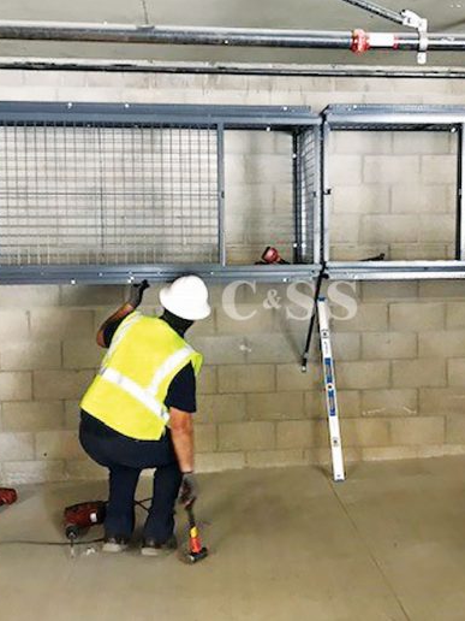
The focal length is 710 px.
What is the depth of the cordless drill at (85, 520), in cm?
345.7
